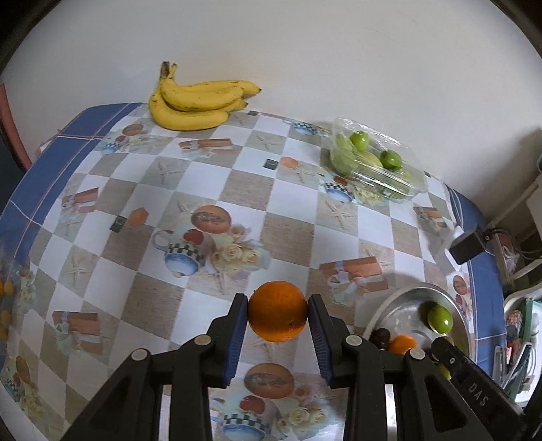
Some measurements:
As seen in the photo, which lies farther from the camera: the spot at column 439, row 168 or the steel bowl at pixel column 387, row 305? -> the spot at column 439, row 168
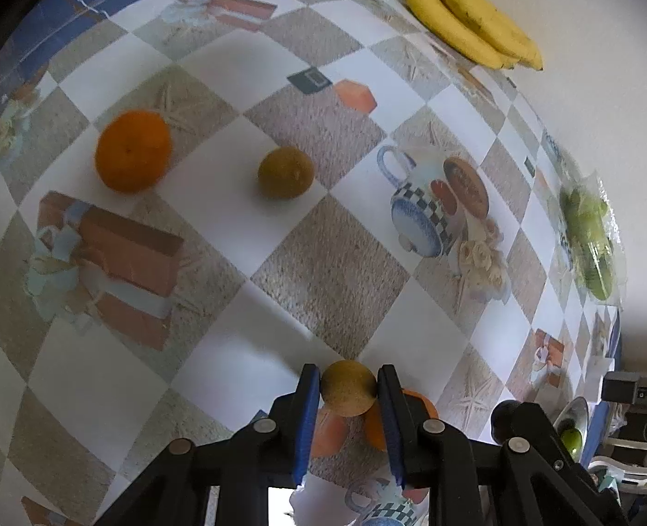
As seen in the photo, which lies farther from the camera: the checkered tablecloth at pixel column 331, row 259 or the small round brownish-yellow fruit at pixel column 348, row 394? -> the checkered tablecloth
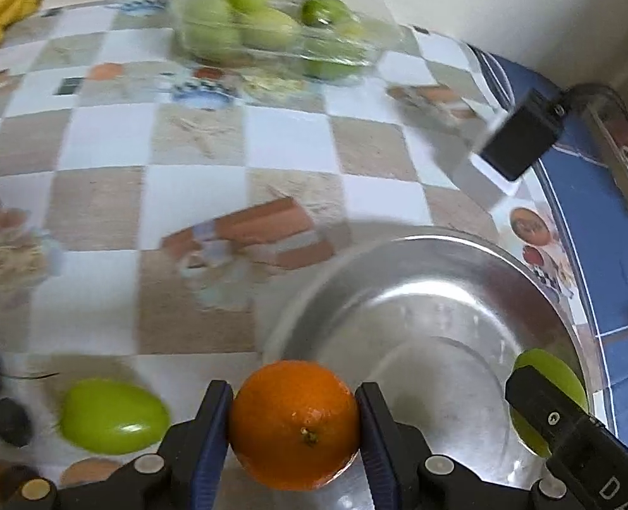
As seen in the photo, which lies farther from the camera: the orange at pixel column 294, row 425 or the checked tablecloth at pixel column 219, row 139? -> the checked tablecloth
